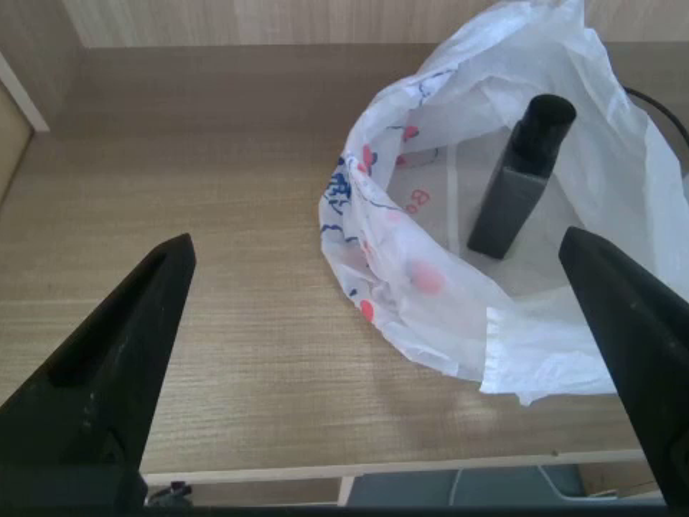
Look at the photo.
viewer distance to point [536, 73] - 41.0 centimetres
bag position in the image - [561, 338]
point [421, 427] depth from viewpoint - 30.7 centimetres
